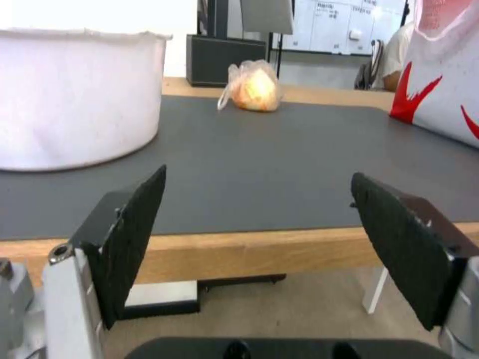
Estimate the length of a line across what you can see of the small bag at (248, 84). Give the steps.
True size ≈ 9.7 cm
Edges: (227, 84), (278, 86)
Size in the image = √((278 - 227)² + (86 - 84)²) = 51 px
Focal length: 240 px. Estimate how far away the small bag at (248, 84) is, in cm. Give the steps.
Depth = focal length × true size / size in the image = 240 × 9.7 / 51 = 45.6 cm
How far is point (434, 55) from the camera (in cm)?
40.4
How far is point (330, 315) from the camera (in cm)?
111.9
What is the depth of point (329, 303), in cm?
116.5
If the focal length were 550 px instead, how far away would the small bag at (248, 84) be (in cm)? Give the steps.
Depth = focal length × true size / size in the image = 550 × 9.7 / 51 = 104.6 cm
